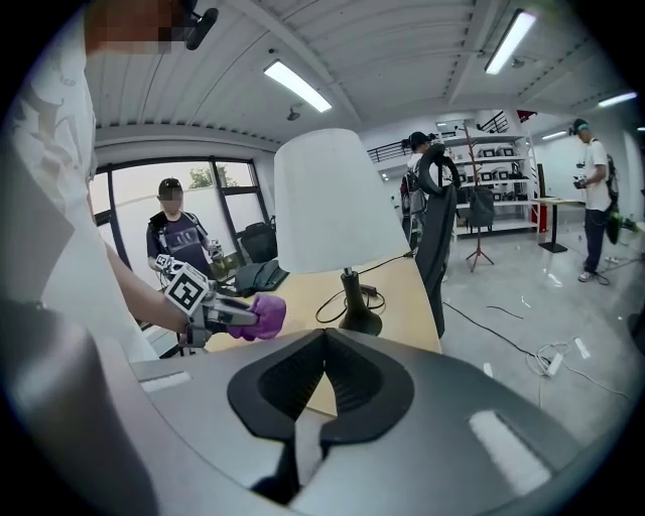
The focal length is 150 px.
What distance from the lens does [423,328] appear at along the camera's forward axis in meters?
0.257

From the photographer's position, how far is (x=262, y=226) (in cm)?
215.8

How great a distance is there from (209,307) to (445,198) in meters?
0.575

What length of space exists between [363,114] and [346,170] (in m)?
3.820

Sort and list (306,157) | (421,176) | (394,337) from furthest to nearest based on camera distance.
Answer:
(421,176) → (394,337) → (306,157)

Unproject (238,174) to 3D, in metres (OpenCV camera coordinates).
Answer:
(-1.726, -1.582, 2.623)

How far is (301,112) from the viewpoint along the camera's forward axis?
213.0cm

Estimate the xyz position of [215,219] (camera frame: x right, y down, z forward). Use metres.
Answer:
(-1.841, -0.580, 2.218)

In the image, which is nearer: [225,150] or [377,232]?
[377,232]

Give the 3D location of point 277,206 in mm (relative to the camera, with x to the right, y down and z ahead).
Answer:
(-65, -66, 202)

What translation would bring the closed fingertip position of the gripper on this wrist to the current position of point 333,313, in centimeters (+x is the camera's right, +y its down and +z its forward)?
(3.0, 10.7, 27.8)

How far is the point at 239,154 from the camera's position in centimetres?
242.1

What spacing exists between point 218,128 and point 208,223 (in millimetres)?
1611

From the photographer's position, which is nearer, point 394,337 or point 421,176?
point 394,337

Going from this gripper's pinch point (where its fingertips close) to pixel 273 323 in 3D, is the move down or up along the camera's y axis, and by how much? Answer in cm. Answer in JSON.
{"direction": "down", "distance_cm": 10.1}

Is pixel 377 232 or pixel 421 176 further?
pixel 421 176

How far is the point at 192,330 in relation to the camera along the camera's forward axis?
218 millimetres

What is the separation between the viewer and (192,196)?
6.173 feet

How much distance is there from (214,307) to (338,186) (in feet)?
0.997

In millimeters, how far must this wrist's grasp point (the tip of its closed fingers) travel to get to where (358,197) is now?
138

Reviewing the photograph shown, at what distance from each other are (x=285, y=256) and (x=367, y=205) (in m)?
0.121

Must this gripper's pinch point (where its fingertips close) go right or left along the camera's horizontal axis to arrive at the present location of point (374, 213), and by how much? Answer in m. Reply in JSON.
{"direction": "right", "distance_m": 0.065}

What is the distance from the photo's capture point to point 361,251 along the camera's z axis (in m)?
0.158

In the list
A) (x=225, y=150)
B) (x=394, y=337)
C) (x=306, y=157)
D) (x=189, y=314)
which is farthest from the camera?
(x=225, y=150)

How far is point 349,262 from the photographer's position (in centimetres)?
15.8

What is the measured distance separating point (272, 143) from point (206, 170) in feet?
5.243

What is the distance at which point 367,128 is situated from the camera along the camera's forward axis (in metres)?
2.720
